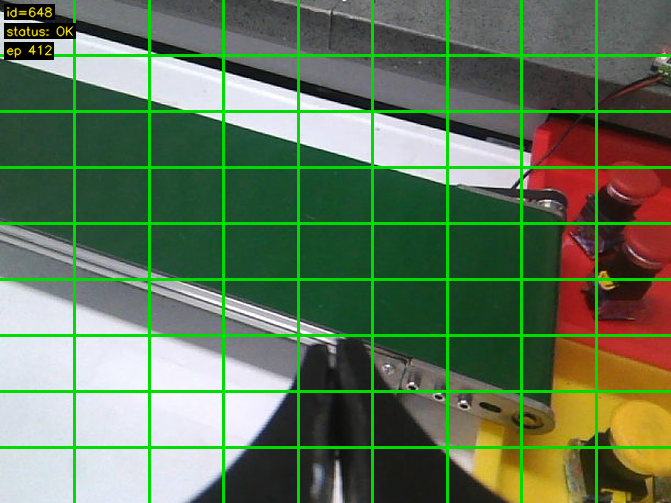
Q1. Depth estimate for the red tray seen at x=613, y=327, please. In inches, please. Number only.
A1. 16.0

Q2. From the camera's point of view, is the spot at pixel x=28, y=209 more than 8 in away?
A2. Yes

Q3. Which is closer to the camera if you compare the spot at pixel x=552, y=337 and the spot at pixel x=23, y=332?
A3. spot at pixel x=552, y=337

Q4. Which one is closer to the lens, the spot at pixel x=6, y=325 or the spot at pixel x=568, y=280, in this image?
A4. spot at pixel x=6, y=325

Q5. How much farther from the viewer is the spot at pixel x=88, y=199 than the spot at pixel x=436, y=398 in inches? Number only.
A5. 2.1

